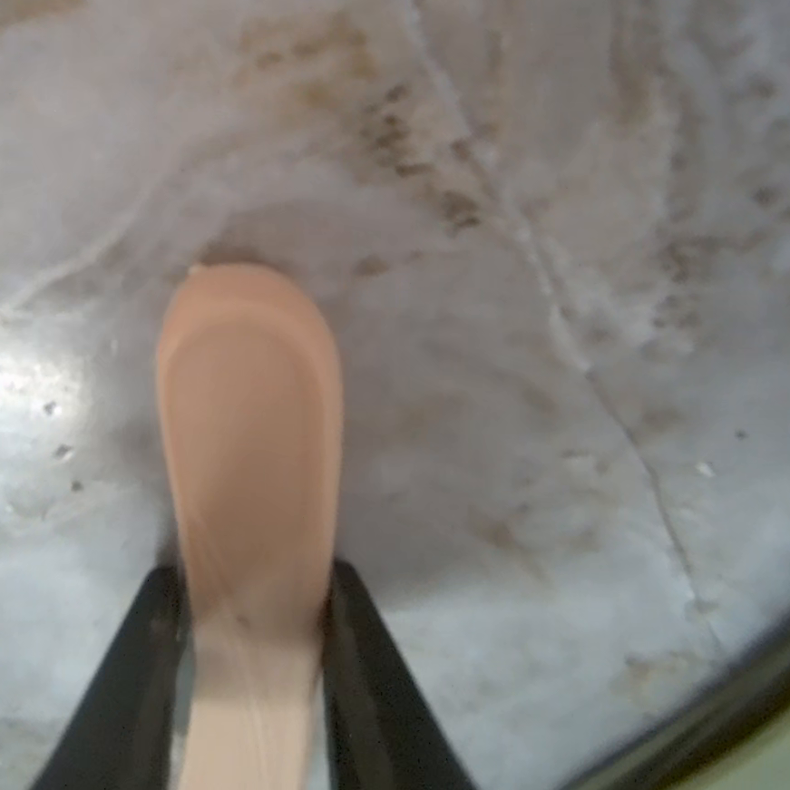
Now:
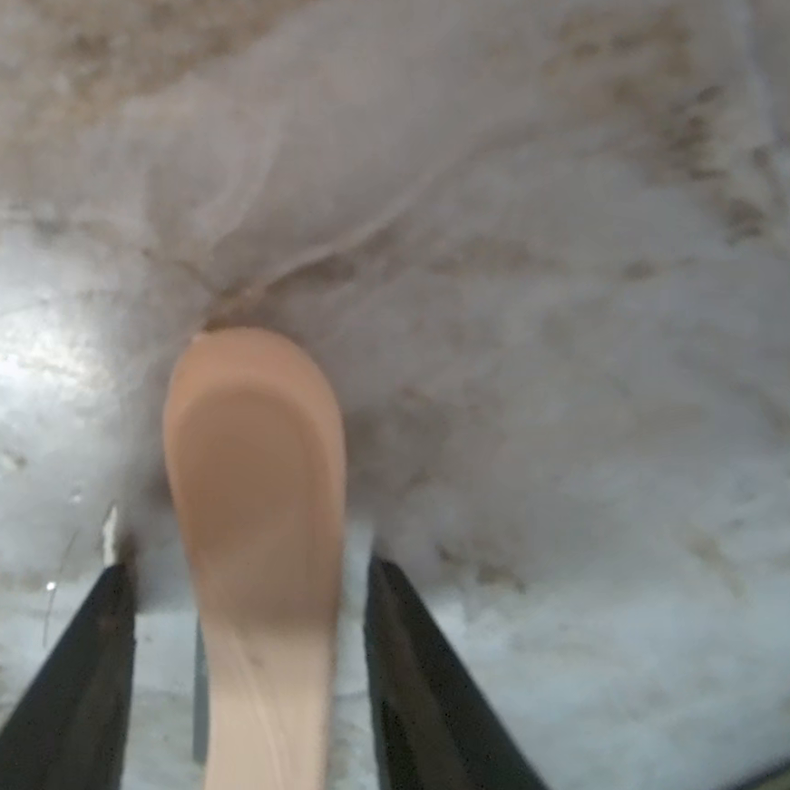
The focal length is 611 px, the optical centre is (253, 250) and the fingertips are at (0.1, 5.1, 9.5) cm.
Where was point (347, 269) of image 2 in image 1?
[89, 286]
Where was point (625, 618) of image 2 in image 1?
[437, 610]
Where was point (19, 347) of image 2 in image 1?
out of view
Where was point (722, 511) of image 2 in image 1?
[506, 496]
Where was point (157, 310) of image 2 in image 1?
out of view
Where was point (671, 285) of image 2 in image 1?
[404, 278]
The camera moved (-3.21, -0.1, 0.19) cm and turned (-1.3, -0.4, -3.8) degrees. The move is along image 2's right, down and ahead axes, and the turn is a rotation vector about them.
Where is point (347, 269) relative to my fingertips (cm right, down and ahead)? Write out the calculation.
In image 1: (89, 286)
Lens distortion: small
With the camera's turn undone = (89, 286) rotated by (1.3, 0.4, 3.8) degrees = (92, 261)
Parallax in x = 92 - 347 = -255 px
Pixels from centre = 92 - 253 = -161 px
Depth = (focal length * move right - pixels from centre * move ahead) / parallax = (611 * (-3.21) - (-161) * 0.19) / (-255) = (-1961.31 - (-30.59)) / (-255) = -1930.72 / (-255) = 7.6 cm
Right of the camera = (x - centre x) * depth / focal length = (347 - 253) * 7.6 / 611 = 1.2 cm
Down from the camera = (y - centre y) * depth / focal length = (269 - 250) * 7.6 / 611 = 0.2 cm
From the fingertips = (right, down, depth) - fingertips = (1.2, 0.2, 7.6) - (0.1, 5.1, 9.5) = (1.1, -4.9, -1.9) cm
Between the fingers? no
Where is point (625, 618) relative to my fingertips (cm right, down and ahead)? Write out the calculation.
In image 1: (437, 610)
Lens distortion: small
With the camera's turn undone = (437, 610) rotated by (1.3, 0.4, 3.8) degrees = (416, 604)
Parallax in x = 416 - 625 = -209 px
Pixels from centre = 416 - 253 = 163 px
Depth = (focal length * move right - pixels from centre * move ahead) / parallax = (611 * (-3.21) - 163 * 0.19) / (-209) = (-1961.31 - 30.97) / (-209) = -1992.28 / (-209) = 9.5 cm
Right of the camera: about 5.8 cm
Down from the camera: about 5.4 cm
From the fingertips = (right, down, depth) - fingertips = (5.8, 5.4, 9.5) - (0.1, 5.1, 9.5) = (5.7, 0.3, 0.0) cm
Between the fingers? no
